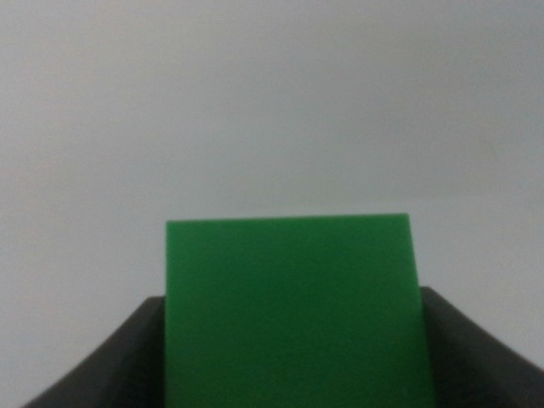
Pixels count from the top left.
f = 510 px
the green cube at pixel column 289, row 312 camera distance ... 106 mm
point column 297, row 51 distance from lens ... 302 mm
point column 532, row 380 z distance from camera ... 78 mm
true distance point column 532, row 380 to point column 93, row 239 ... 213 mm
